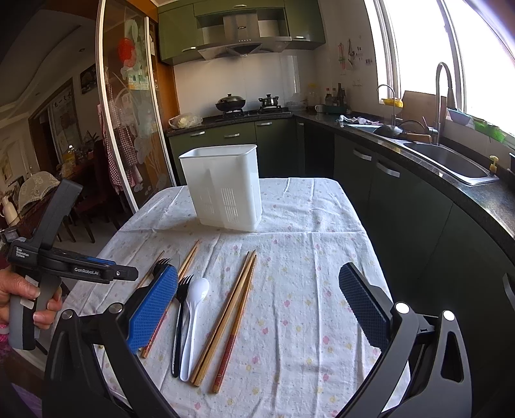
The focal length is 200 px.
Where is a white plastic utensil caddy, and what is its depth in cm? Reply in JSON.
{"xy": [222, 177], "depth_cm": 33.3}
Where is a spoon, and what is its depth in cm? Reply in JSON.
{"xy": [199, 288], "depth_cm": 26.8}
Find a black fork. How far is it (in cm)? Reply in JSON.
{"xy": [181, 295], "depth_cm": 25.5}
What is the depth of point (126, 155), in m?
1.111
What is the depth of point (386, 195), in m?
0.614
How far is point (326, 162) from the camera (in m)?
1.203
